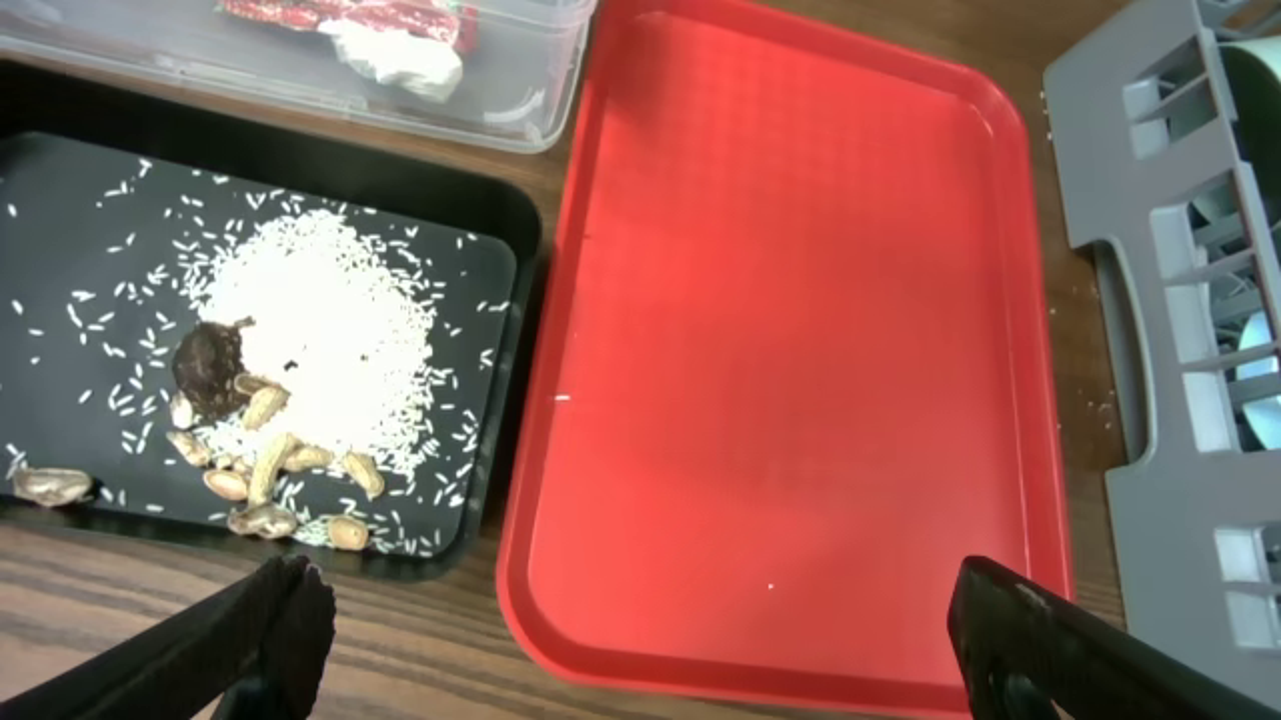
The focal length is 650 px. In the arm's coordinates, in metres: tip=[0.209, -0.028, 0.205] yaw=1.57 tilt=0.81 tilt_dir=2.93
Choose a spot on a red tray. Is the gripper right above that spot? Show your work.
Red tray: pixel (789, 443)
Where the gripper would land: (535, 587)
Error right in the image ≈ 0.130 m
Error up in the image ≈ 0.074 m
Image right, in the arm's axes = (cos(yaw), sin(yaw)) = (cos(1.57), sin(1.57)) = (0.001, 1.000)
Image up, in the arm's axes = (-sin(yaw), cos(yaw)) = (-1.000, 0.001)
Move = error right × image right + error up × image up = 0.130 × (0.001, 1.000) + 0.074 × (-1.000, 0.001) = (-0.074, 0.130) m
Goal = tip + move = (0.209, -0.028) + (-0.074, 0.130) = (0.135, 0.102) m
Length of the move = √((-0.074)² + 0.130²) = 0.150 m
Lined up (within 0.02 m)? 0.150 ≥ 0.02, so no
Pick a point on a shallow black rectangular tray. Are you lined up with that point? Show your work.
Shallow black rectangular tray: pixel (65, 107)
Where the gripper would land: (535, 587)
Error right in the image ≈ -0.230 m
Error up in the image ≈ 0.208 m
Image right, in the arm's axes = (cos(yaw), sin(yaw)) = (cos(1.57), sin(1.57)) = (0.001, 1.000)
Image up, in the arm's axes = (-sin(yaw), cos(yaw)) = (-1.000, 0.001)
Move = error right × image right + error up × image up = -0.230 × (0.001, 1.000) + 0.208 × (-1.000, 0.001) = (-0.208, -0.230) m
Goal = tip + move = (0.209, -0.028) + (-0.208, -0.230) = (0.001, -0.258) m
Length of the move = √((-0.208)² + (-0.230)²) = 0.310 m
Lined up (within 0.02 m)? 0.310 ≥ 0.02, so no
